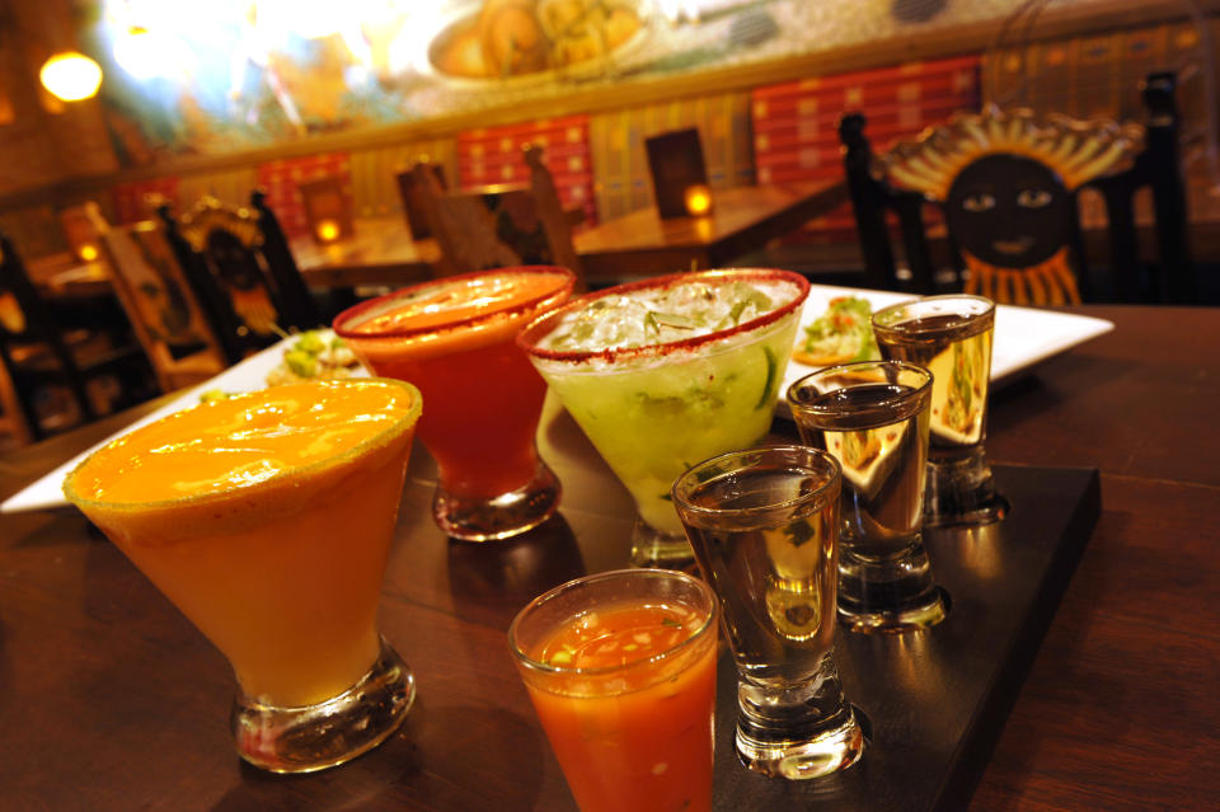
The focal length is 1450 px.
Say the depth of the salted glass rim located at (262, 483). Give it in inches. 17.0
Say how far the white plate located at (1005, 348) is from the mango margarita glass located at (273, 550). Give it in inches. 14.3
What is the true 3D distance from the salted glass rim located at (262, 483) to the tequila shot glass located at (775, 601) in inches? 6.1
